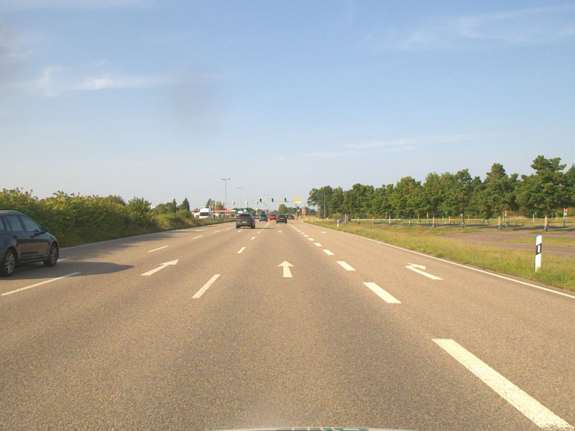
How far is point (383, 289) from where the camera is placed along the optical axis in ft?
39.4

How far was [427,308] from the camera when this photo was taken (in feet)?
31.5

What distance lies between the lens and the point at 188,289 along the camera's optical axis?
11643mm

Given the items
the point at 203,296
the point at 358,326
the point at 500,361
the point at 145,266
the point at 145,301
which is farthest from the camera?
the point at 145,266

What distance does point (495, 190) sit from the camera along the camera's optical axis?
2885 inches

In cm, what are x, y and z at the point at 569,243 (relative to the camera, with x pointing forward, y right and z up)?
(4653, 2268, -216)

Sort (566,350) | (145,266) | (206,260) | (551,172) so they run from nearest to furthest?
(566,350) < (145,266) < (206,260) < (551,172)

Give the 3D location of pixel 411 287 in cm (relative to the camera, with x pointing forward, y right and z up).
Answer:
(1229, 262, -146)

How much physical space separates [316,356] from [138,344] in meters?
2.14

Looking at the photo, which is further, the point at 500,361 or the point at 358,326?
the point at 358,326

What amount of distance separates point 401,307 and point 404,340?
2.47 meters

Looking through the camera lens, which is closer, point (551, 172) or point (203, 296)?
point (203, 296)

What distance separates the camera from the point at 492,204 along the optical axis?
7364cm

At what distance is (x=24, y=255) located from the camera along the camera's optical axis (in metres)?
14.1

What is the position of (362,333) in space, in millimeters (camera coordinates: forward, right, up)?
(7536, 973, -1466)

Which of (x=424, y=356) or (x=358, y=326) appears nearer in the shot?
(x=424, y=356)

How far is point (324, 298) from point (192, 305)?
250 cm

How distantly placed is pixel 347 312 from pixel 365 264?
893 cm

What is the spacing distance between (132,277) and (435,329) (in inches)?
324

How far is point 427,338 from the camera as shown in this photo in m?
7.25

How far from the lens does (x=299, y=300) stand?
412 inches

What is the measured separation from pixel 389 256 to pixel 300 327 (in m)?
14.1

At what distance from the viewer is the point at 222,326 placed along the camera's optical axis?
804 cm
